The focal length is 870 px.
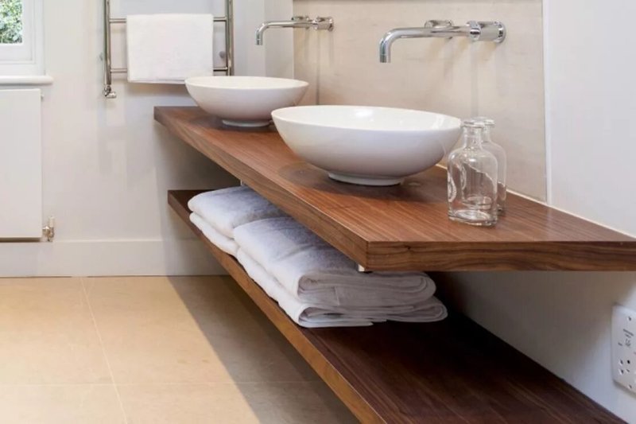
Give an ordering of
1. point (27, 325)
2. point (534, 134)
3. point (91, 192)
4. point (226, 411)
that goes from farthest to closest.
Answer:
point (91, 192) → point (27, 325) → point (226, 411) → point (534, 134)

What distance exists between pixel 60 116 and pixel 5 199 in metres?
0.40

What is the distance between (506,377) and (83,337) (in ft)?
5.47

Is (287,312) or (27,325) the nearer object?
(287,312)

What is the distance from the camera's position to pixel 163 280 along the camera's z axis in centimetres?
367

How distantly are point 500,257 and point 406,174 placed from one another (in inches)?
17.8

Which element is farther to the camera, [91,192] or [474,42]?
[91,192]

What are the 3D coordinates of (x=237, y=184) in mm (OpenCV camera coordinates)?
(-355, -122, 3838)

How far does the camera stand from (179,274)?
12.3ft

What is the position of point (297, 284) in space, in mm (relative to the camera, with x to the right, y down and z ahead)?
(-46, 164, 1983)

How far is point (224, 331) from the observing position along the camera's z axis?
303 cm

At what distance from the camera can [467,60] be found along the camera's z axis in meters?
2.04

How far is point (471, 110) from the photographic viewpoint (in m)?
2.05

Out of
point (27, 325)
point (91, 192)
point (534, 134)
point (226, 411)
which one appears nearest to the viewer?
point (534, 134)

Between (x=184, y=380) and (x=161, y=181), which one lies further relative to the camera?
(x=161, y=181)

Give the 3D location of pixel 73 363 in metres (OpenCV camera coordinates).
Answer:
(-0.75, 0.47, 2.69)

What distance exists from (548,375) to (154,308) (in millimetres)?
1865

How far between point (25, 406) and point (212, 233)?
76 cm

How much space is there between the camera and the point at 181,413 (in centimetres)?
235

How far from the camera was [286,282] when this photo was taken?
202 centimetres

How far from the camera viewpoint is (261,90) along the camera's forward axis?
283 centimetres

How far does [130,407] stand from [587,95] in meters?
1.47

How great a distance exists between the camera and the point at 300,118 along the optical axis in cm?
219
